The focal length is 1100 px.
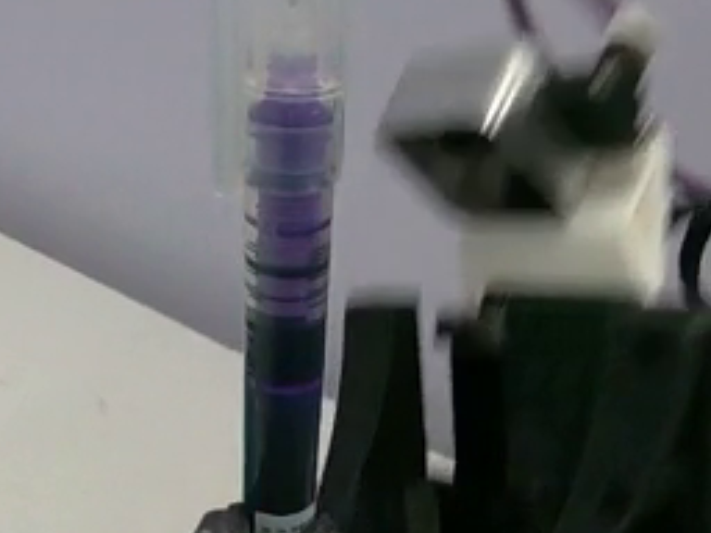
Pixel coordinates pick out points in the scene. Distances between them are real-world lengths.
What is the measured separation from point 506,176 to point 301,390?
5.93 inches

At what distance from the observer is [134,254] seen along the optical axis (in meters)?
0.850

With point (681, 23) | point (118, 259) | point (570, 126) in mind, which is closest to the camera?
point (570, 126)

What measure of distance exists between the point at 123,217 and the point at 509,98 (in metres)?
0.623

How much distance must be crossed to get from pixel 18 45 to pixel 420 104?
2.032 ft

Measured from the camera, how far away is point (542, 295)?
0.911ft

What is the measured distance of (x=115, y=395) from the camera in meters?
0.706

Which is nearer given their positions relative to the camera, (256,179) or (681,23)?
(256,179)

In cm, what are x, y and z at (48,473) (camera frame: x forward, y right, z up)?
(62.3, -18.0, -12.1)

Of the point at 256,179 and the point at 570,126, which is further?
the point at 570,126

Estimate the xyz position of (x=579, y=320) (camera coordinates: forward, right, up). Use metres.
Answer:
(0.265, 0.053, -0.013)

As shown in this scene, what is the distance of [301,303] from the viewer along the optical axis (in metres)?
0.126

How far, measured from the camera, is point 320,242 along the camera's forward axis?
0.124m

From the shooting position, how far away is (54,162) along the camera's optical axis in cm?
84.7

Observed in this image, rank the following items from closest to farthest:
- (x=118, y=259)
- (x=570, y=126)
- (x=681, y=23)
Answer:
(x=570, y=126) → (x=681, y=23) → (x=118, y=259)

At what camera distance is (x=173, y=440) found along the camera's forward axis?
68.5cm

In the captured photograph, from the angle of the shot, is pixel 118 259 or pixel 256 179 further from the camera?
pixel 118 259

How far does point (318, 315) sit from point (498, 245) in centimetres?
16.8

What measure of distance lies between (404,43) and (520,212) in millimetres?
462

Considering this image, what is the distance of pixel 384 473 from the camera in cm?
28.1

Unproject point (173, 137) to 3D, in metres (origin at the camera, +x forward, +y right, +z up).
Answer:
(0.804, -0.132, 0.091)

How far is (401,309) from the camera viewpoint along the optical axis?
290mm

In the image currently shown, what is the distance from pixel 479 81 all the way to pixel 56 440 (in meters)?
0.461
